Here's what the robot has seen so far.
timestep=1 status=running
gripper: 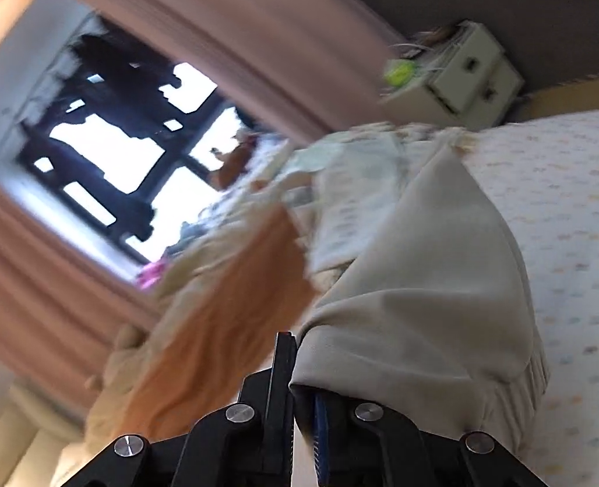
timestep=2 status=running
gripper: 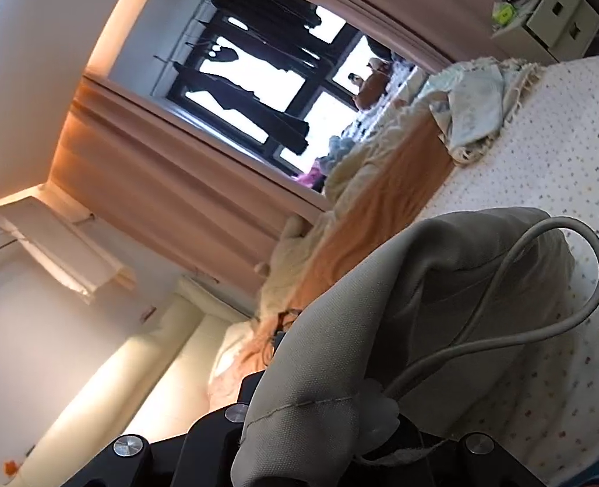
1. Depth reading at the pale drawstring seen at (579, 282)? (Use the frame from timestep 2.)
28 centimeters
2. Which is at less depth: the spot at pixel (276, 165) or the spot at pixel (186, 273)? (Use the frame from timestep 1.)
the spot at pixel (186, 273)
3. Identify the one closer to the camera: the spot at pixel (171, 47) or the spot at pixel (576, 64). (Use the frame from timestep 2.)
the spot at pixel (576, 64)
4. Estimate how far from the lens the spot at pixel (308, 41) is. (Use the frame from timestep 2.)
211 centimeters
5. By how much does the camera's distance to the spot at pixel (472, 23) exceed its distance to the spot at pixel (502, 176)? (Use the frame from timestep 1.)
67 centimeters
